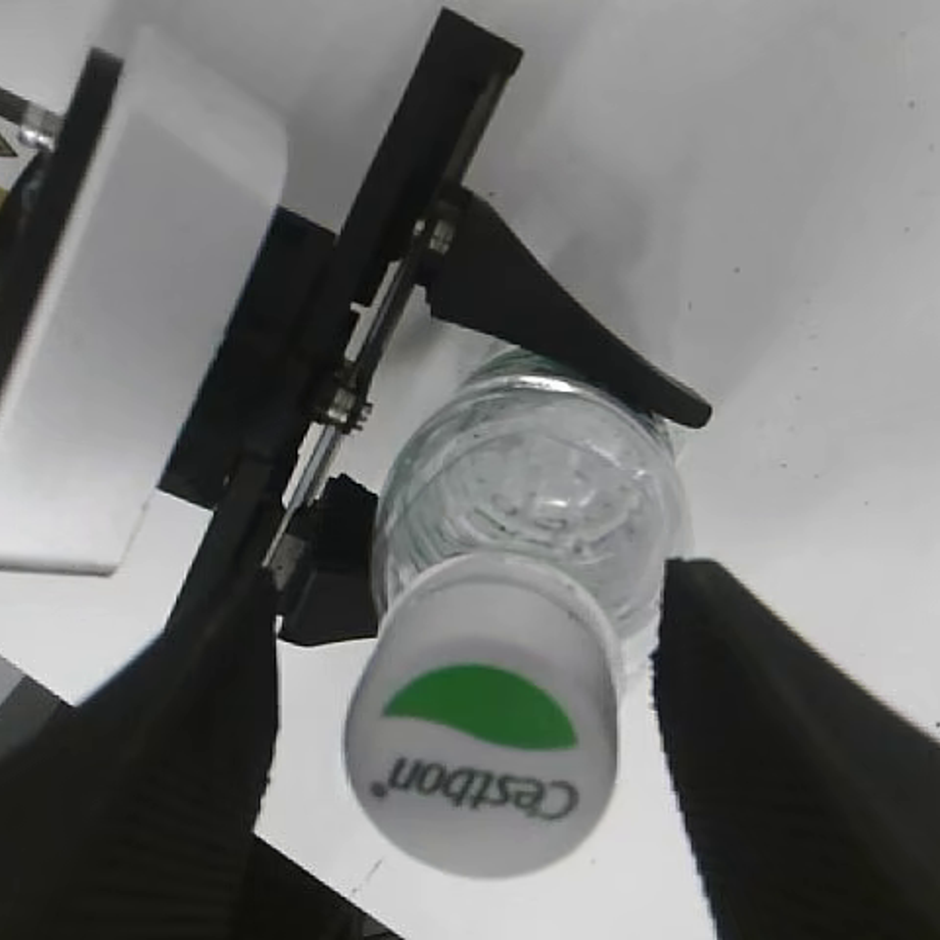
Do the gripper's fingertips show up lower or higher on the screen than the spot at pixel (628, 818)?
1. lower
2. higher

2

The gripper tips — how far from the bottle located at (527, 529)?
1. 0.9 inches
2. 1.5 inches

2

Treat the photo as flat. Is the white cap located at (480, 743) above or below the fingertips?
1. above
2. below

2

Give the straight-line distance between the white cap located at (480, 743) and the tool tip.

0.7 inches.

